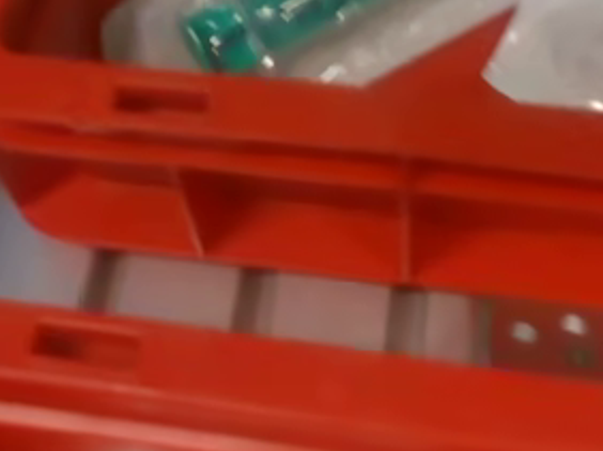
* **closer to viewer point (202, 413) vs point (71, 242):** point (202, 413)
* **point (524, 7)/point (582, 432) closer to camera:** point (582, 432)
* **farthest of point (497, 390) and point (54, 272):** point (54, 272)
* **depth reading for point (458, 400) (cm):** 24.4
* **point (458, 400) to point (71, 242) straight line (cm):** 13.0
